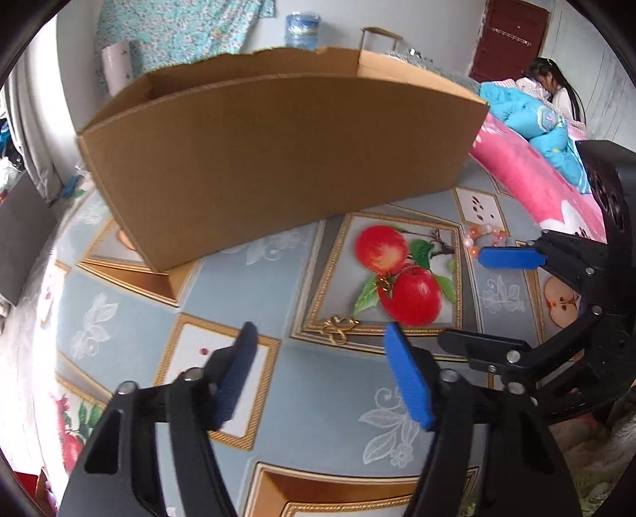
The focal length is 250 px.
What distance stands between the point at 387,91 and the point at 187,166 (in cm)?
11.3

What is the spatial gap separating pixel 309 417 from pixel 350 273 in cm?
9.4

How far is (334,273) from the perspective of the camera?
0.161 m

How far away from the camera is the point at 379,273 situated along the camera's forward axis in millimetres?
164

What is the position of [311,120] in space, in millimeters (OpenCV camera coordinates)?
(-3, -75, 108)

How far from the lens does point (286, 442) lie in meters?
0.101

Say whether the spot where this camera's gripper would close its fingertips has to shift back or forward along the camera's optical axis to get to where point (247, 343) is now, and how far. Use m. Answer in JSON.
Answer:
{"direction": "back", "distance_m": 0.033}

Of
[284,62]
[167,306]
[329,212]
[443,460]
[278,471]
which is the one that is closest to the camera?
[443,460]

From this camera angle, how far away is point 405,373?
84mm

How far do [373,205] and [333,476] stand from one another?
7.73 inches

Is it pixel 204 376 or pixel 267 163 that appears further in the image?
pixel 267 163

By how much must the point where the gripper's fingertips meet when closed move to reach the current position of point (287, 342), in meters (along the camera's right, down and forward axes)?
(-0.017, 0.007, 0.003)

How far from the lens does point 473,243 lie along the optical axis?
183mm

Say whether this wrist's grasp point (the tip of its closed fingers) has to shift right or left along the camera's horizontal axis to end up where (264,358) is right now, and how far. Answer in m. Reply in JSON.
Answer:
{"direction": "left", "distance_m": 0.029}

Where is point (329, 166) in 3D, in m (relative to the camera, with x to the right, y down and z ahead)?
(0.007, -0.063, 0.142)

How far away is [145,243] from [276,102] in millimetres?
110

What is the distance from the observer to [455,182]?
24.3 cm

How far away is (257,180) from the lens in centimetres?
12.8

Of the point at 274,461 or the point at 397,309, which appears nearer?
the point at 274,461

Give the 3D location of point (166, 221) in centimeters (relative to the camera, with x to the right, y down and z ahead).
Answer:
(-8.7, -2.7, 11.9)

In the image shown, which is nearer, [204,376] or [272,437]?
[204,376]

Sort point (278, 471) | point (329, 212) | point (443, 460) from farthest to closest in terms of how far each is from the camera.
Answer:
1. point (329, 212)
2. point (278, 471)
3. point (443, 460)

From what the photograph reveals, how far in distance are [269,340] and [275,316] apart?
0.050 feet

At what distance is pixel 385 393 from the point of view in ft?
0.393

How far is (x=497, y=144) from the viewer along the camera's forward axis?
1.007 ft

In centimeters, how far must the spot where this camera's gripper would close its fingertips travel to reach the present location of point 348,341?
2.0

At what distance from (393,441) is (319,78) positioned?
187 mm
